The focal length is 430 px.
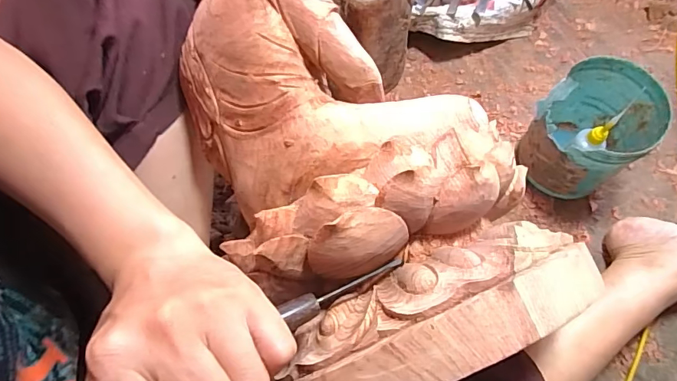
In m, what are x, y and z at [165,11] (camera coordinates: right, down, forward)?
(-0.128, -0.134, 0.343)

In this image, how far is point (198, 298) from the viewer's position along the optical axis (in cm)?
19.1

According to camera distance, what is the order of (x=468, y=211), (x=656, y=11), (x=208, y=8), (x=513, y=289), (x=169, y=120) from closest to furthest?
(x=513, y=289), (x=468, y=211), (x=208, y=8), (x=169, y=120), (x=656, y=11)

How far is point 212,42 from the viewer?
31.1cm

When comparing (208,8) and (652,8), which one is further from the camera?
(652,8)

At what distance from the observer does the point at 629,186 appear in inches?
19.15

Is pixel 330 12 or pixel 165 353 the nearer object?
pixel 165 353

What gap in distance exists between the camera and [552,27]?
57.9 cm

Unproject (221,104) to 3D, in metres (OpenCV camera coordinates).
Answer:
(-0.082, -0.061, 0.319)

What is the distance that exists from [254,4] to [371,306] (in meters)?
0.21

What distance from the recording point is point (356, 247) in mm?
227

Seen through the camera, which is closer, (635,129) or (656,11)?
(635,129)

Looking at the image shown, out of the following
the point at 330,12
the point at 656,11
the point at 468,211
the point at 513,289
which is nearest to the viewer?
the point at 513,289

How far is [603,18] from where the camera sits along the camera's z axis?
0.58 m

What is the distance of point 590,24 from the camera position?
1.903ft

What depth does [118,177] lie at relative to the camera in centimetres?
26.4

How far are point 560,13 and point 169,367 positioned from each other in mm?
645

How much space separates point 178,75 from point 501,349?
0.30 meters

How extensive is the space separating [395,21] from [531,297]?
326 mm

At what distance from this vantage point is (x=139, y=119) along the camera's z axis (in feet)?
1.13

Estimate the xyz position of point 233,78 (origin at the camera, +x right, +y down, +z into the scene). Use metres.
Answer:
(-0.071, -0.076, 0.306)

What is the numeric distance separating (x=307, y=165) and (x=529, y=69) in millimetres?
425
